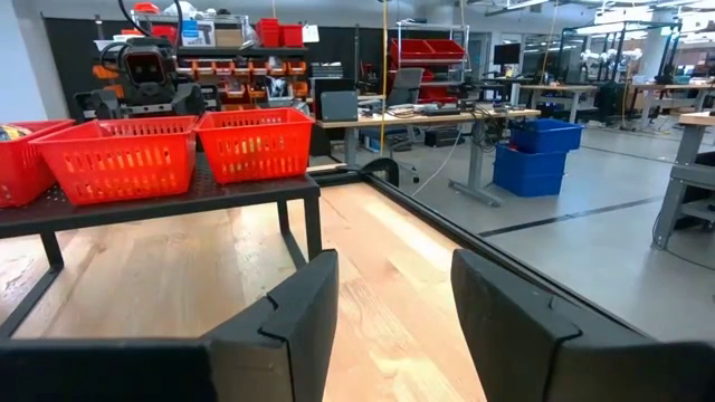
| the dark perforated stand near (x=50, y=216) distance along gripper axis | 16.4 centimetres |
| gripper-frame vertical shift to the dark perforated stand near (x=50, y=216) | 5.3 centimetres down |
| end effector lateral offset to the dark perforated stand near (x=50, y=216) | 25.7 centimetres to the left |
